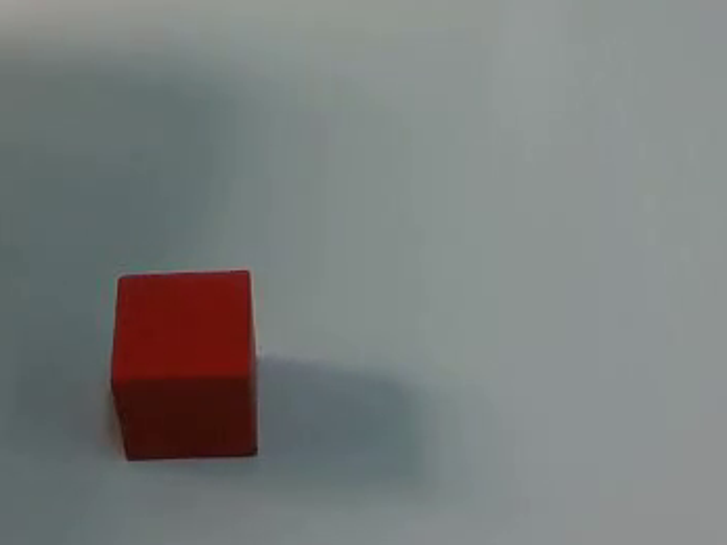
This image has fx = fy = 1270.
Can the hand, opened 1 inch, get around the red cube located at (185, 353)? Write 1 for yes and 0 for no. 0
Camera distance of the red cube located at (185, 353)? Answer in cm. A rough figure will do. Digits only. 44
